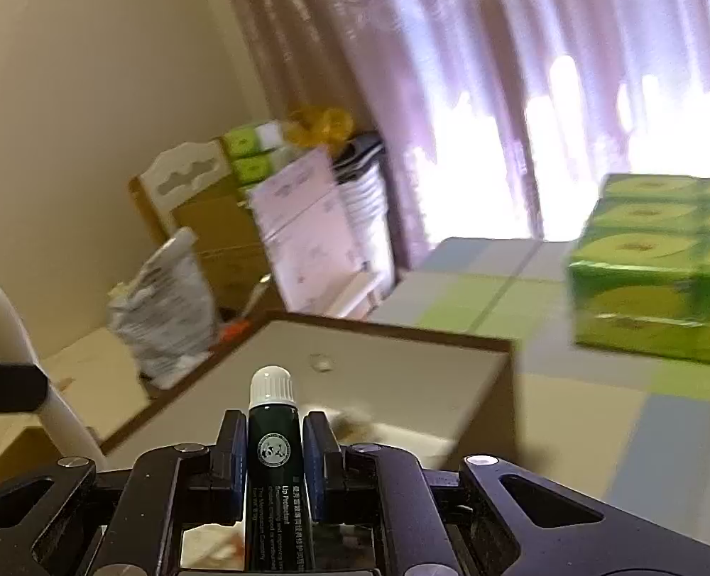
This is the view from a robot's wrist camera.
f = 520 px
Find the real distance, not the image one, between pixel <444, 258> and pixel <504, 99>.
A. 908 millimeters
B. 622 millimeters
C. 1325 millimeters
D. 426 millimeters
A
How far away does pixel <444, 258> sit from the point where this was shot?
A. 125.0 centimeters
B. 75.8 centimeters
B
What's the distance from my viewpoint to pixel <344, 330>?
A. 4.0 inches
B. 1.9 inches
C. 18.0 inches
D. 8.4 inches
C
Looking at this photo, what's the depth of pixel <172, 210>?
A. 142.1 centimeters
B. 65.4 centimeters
A
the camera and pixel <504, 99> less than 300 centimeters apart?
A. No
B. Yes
B
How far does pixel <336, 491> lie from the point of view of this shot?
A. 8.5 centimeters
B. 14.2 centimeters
A
